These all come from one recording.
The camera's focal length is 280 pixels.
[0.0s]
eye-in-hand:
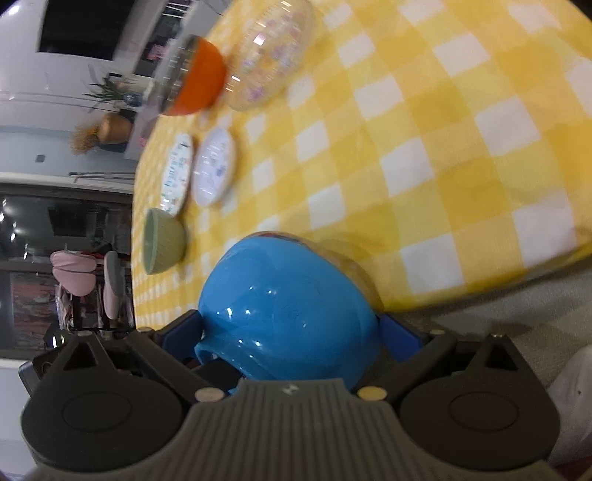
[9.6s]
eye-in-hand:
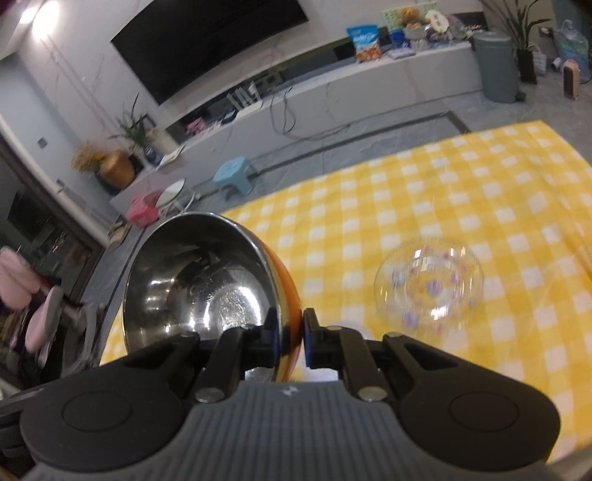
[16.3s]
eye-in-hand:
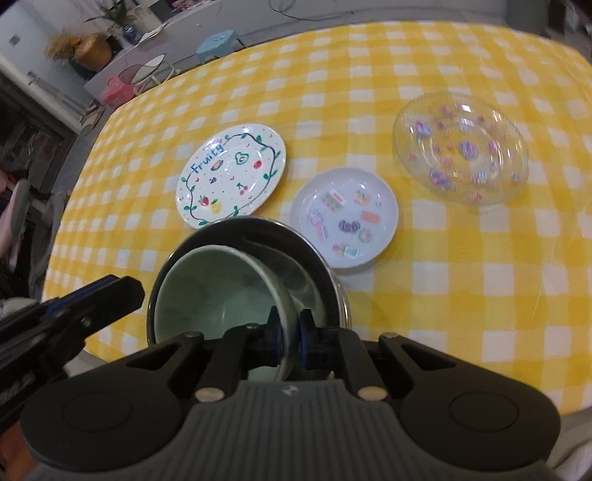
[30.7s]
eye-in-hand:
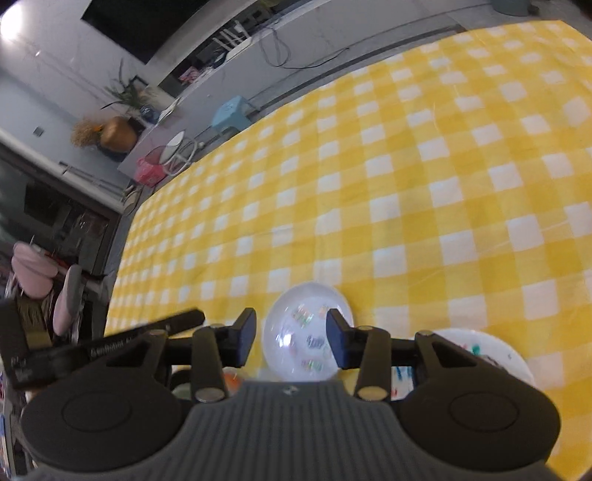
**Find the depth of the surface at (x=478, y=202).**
About 8.0 in.

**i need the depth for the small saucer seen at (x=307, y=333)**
About 9.9 in.

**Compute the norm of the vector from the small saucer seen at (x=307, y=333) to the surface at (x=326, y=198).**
About 5.9 in.

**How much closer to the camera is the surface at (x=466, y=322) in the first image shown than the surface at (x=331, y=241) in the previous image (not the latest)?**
4.2 in.

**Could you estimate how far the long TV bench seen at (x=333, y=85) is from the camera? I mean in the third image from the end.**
About 54.9 in.

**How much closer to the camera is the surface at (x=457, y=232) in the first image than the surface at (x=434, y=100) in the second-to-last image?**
5.4 in.

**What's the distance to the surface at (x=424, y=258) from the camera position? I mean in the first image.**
About 5.3 in.

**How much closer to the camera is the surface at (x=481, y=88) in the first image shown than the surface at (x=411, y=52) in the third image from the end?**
43.9 in.

